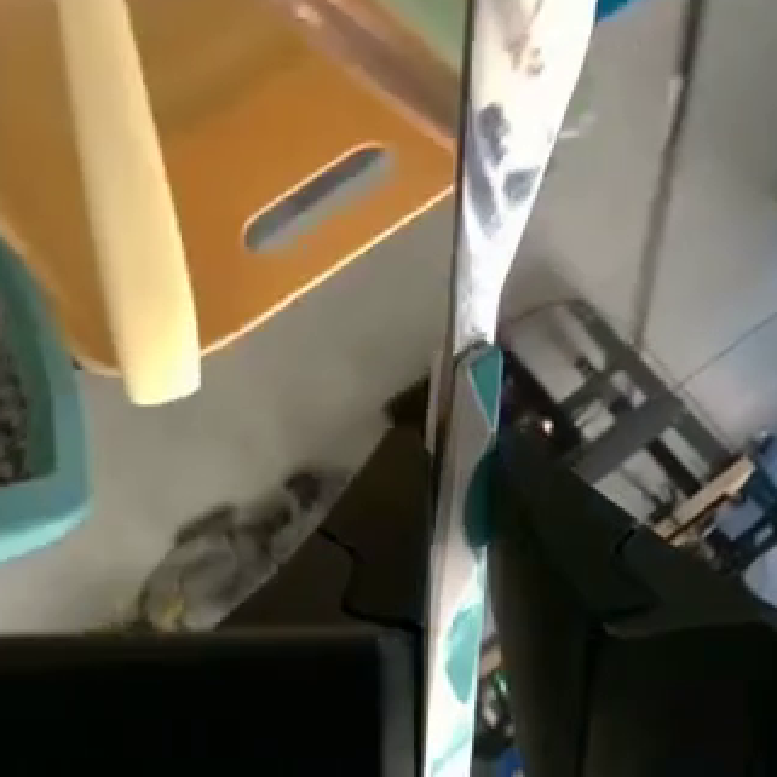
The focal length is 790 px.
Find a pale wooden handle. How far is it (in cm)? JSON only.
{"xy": [144, 277], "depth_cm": 16.7}
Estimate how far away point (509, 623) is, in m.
0.090
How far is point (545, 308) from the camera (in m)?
2.835
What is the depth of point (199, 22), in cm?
22.1
